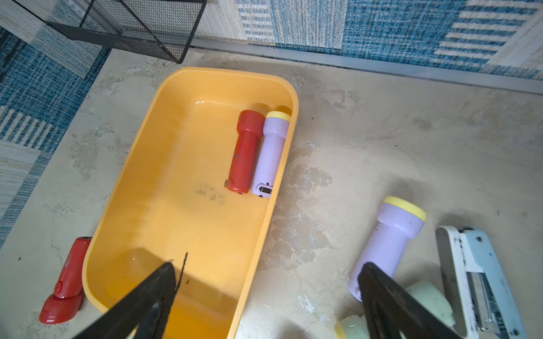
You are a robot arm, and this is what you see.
Q: How far do the fingertips need to slide left or right to match up with the stapler @ [478, 291]? Reply in plain English.
A: Maybe 22 cm to the right.
Q: How far in front of the end effector tip, along its axis, is the stapler @ [478, 291]? Reply in plain English.
A: 7 cm from the fingertips.
